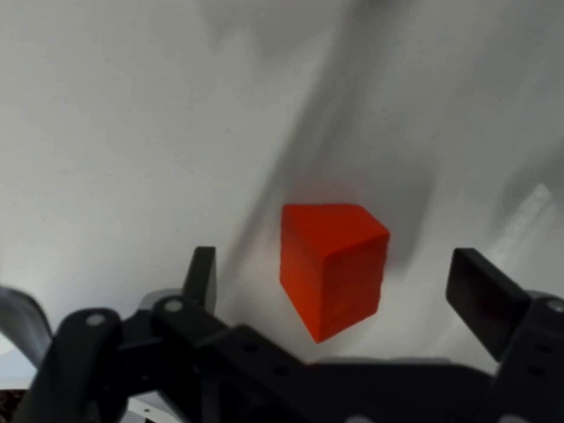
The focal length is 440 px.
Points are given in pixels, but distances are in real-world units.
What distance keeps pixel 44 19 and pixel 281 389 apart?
14.2 centimetres

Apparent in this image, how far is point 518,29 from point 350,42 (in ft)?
0.191

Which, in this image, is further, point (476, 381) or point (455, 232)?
point (455, 232)

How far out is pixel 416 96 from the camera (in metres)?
0.166

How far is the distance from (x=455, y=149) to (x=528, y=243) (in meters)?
0.061

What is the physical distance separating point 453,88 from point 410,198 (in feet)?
0.150

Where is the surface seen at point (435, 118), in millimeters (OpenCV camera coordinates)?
(58, -35, 171)

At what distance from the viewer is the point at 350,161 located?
176 mm

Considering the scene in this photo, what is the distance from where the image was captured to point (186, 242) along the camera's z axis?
18.7 centimetres

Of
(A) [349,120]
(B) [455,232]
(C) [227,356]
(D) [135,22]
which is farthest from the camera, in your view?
(B) [455,232]

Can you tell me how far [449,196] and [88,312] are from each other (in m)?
0.147

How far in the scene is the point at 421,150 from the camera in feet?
0.580

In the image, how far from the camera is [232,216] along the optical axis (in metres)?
0.183

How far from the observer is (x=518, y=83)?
168 mm

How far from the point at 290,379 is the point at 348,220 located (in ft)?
0.317

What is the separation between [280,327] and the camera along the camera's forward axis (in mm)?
213

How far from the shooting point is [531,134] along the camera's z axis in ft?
0.583

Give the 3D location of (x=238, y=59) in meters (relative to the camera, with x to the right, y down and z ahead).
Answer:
(-0.016, -0.054, 0.154)

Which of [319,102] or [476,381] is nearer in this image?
[476,381]

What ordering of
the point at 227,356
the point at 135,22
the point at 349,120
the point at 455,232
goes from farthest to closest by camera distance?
the point at 455,232 > the point at 349,120 > the point at 135,22 > the point at 227,356

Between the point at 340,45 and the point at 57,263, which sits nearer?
the point at 340,45

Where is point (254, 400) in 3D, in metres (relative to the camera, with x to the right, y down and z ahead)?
(-0.005, 0.035, 0.081)

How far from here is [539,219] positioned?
0.196m
